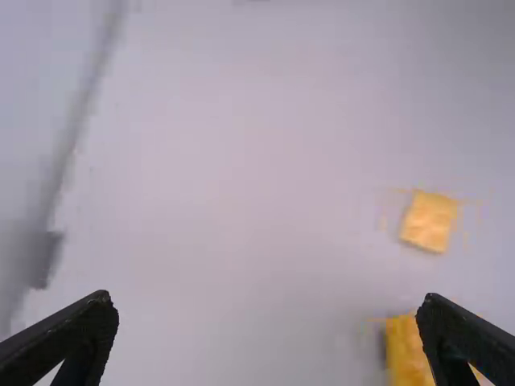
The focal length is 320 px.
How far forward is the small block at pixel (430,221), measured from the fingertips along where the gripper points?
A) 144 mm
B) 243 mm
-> A
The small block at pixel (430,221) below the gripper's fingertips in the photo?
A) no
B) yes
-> A
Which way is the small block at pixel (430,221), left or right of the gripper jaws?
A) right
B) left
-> A
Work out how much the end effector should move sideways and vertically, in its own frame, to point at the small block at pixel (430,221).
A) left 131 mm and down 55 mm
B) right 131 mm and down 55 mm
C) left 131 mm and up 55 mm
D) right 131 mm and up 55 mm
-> B
